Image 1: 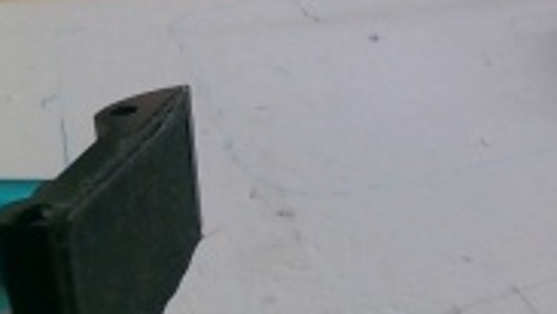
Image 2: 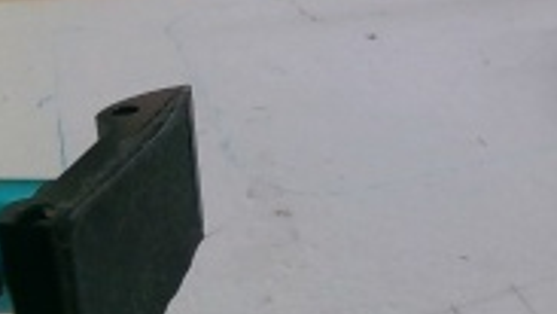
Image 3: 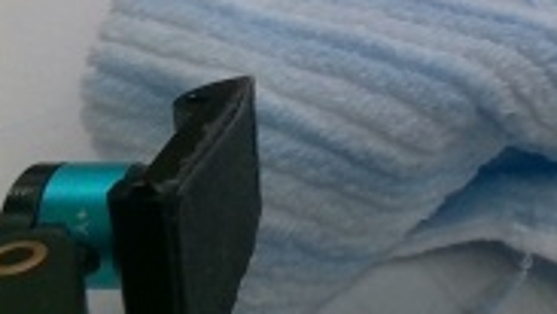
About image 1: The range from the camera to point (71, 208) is 2.8 inches.
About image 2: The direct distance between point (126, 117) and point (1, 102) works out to 7.8 inches.
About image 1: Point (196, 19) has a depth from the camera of 13.6 inches.
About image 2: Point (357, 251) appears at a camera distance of 7.8 inches.
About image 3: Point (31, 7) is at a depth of 8.7 inches.
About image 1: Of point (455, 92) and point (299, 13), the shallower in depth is point (455, 92).
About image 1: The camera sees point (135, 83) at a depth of 11.3 inches.
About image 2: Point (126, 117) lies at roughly 3.8 inches from the camera.
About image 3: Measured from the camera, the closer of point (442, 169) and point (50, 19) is point (442, 169).
